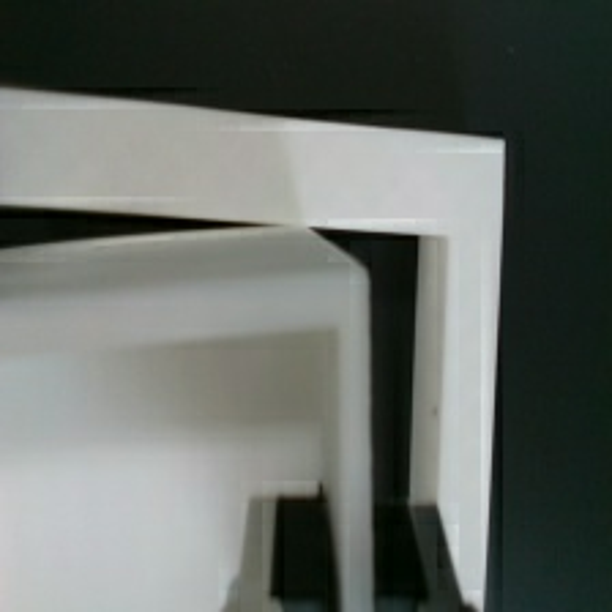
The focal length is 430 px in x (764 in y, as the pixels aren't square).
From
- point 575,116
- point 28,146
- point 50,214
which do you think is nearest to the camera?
point 28,146

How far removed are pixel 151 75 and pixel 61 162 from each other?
42 millimetres

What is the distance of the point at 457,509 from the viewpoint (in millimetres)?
163

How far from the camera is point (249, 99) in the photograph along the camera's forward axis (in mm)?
172

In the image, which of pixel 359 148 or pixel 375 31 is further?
pixel 375 31

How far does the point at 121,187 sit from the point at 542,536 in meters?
0.197

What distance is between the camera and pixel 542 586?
0.666 feet

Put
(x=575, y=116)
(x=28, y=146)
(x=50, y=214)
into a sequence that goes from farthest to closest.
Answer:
(x=575, y=116) → (x=50, y=214) → (x=28, y=146)

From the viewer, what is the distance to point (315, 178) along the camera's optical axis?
14.8 centimetres

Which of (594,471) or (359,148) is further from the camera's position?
(594,471)

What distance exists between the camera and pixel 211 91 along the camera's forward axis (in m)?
0.170

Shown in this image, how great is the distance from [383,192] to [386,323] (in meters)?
0.044

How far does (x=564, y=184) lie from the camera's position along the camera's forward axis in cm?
19.0

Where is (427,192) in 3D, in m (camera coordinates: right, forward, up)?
(0.042, 0.153, 0.022)

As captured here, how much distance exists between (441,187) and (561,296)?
0.080m

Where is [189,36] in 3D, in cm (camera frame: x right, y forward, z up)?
(-4.7, 16.8, 5.8)

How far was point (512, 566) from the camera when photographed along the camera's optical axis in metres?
0.201

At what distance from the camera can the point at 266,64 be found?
172 mm

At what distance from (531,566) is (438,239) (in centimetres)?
10.7

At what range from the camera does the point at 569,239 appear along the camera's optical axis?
0.192 m

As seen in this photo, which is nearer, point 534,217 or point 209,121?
point 209,121

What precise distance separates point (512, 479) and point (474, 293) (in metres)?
0.070

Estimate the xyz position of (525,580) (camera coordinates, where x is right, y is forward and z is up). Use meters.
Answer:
(0.100, 0.202, -0.073)
